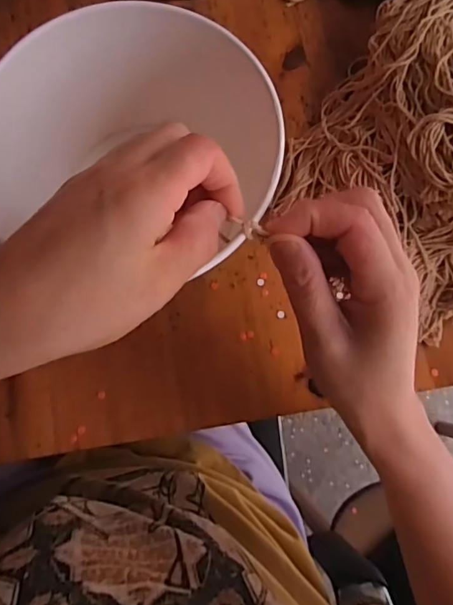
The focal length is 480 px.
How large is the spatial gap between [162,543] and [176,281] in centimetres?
19.5

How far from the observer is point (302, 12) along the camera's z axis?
0.390 metres

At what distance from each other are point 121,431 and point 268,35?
33.8 cm

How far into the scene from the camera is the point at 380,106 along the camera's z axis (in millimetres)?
344

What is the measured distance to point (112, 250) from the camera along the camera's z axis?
0.593 feet

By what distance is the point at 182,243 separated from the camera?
0.670 feet

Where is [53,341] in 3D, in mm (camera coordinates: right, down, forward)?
(-63, 11, 182)

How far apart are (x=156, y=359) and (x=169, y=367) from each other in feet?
0.035

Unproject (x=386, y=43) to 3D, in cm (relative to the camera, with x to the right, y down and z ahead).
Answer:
(12.4, -20.1, 33.9)

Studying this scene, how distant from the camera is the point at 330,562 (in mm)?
503

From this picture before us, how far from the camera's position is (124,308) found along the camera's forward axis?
19.2 cm

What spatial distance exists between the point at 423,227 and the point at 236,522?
0.261 m

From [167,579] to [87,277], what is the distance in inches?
7.68

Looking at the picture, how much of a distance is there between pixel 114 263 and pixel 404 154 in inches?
9.65

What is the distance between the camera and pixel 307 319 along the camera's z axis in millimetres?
242

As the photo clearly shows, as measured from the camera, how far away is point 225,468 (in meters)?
0.480

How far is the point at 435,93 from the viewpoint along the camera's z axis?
32.6 centimetres

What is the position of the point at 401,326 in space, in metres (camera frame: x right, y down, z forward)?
(0.080, 0.007, 0.233)
